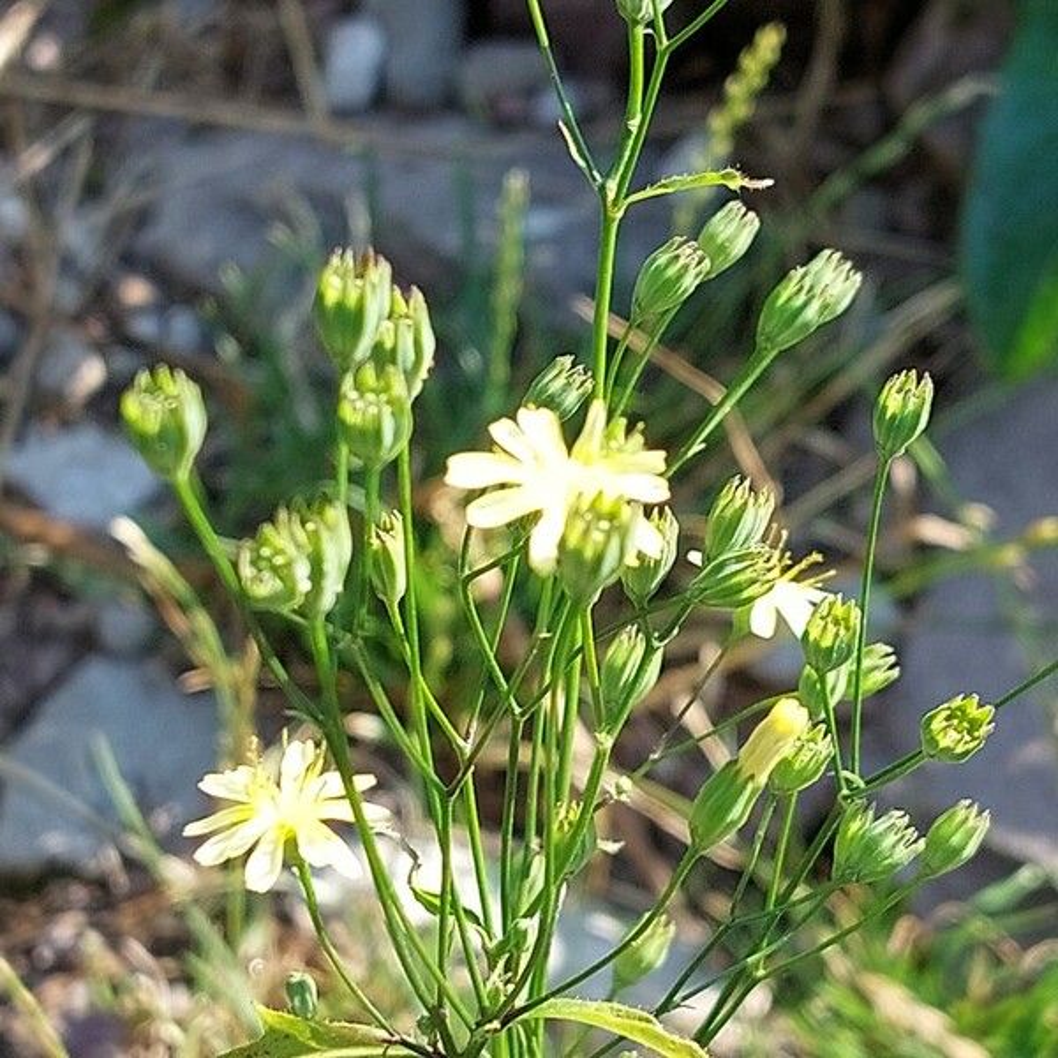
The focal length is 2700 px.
**Before I pick it up, is the wilted flower at (559, 476) wider than 1 inch?**
no

**Would the white stone at (355, 62) make it through a 1 inch-wide passage?**
yes

**Along its longest axis, how long is the green stem at (864, 610)? Round it.**
1 inch

